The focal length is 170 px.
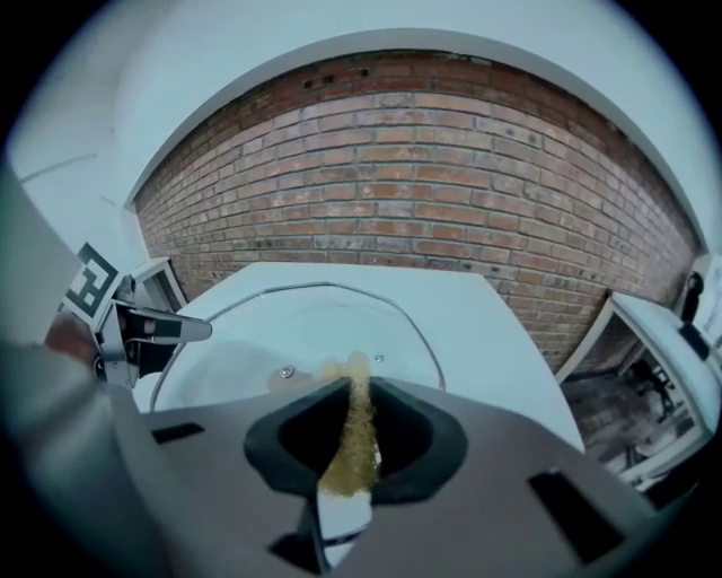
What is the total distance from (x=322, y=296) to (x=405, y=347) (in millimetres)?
219

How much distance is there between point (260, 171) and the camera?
20.71 inches

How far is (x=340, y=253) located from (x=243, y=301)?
378 millimetres

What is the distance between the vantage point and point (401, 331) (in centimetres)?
27.6

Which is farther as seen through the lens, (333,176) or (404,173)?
(333,176)

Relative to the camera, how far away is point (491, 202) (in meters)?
0.425

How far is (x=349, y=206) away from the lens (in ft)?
1.768

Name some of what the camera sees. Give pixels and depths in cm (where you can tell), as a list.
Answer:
- brick wall (417, 171): 43.9 cm
- yellow sponge (351, 447)

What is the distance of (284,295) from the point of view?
1.277 ft

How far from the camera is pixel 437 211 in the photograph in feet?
1.592

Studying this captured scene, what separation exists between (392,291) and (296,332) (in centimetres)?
22.3

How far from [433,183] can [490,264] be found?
1.117ft

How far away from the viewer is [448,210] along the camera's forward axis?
47.4 centimetres

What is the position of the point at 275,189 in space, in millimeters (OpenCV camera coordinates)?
(-331, -392, 554)

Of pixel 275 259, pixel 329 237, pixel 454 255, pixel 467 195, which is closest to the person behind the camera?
pixel 467 195

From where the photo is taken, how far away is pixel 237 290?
1.358 feet

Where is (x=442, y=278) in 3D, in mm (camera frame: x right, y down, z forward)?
(219, -36, 439)

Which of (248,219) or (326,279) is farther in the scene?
(248,219)
